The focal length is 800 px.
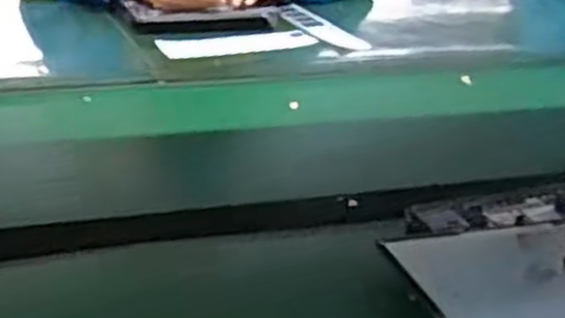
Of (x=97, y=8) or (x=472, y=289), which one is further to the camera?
(x=97, y=8)

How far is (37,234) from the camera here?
805 millimetres

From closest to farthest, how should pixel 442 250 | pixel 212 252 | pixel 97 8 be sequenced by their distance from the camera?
pixel 212 252 < pixel 442 250 < pixel 97 8

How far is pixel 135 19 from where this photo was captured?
1283 mm

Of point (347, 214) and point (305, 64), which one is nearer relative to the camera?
point (347, 214)

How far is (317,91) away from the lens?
130.4cm

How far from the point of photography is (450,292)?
0.942 meters

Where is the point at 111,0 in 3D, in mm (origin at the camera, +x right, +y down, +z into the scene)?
(-290, -270, 1339)

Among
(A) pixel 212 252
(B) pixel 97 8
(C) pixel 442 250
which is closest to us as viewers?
(A) pixel 212 252

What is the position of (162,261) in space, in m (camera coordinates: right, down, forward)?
(-0.127, 0.109, 0.842)

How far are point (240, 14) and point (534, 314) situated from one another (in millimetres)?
700

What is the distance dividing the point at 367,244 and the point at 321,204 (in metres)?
0.155

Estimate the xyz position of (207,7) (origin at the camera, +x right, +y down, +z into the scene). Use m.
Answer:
(-0.125, -0.249, 1.323)

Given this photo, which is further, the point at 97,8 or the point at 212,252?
the point at 97,8

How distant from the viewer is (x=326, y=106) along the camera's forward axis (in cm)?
132.1

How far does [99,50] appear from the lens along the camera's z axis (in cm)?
129.1

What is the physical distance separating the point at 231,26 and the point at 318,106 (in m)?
0.220

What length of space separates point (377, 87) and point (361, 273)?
2.043ft

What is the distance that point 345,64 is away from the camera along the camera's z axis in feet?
4.623

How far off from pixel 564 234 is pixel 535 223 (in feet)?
0.107

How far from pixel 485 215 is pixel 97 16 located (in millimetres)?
700

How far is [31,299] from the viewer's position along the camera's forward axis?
0.791 metres

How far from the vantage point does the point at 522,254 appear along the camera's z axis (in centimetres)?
89.6
